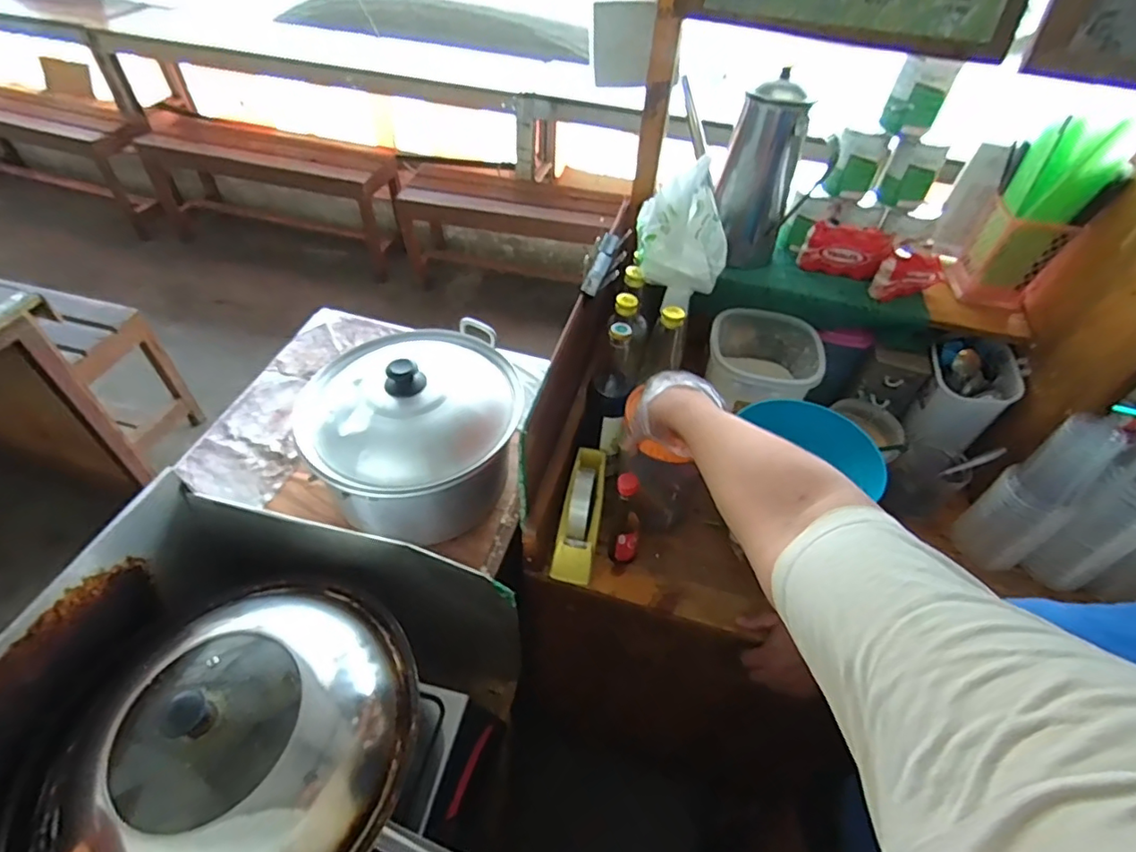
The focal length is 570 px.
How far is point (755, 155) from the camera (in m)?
0.863
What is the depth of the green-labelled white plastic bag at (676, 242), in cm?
78.4
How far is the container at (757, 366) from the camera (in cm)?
88.8
